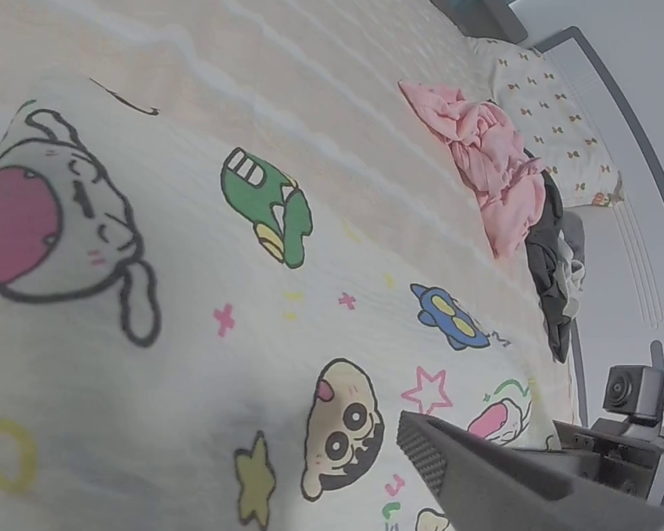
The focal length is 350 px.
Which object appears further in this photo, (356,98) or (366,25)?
(366,25)

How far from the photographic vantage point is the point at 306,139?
0.684 feet

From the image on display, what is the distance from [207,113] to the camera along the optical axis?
0.15m

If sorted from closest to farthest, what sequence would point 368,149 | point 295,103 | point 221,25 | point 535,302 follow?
point 221,25 → point 295,103 → point 368,149 → point 535,302

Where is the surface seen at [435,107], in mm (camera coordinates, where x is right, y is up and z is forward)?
(132, 185, 409)

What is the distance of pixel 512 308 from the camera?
1.615 feet

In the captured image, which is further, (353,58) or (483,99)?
(483,99)

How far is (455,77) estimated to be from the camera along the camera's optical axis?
732 millimetres

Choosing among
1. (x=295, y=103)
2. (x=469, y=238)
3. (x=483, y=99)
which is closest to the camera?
(x=295, y=103)

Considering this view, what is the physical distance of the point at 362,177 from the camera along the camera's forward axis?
9.78 inches

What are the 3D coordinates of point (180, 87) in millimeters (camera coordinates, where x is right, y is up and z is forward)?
(-67, 84, 141)

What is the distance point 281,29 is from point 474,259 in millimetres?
303

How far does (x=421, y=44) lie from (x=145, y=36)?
2.003ft

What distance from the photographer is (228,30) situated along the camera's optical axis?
18.1 cm

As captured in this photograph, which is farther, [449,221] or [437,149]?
[437,149]

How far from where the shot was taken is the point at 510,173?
0.51 m

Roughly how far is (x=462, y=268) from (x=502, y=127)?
267 mm

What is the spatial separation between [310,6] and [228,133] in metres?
0.23

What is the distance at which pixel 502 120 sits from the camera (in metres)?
0.49

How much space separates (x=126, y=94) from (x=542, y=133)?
1.23m

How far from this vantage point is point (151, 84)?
12.8 cm

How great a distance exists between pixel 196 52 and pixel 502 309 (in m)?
0.44

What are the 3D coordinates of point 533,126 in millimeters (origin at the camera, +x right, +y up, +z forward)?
(646, 411, 1028)
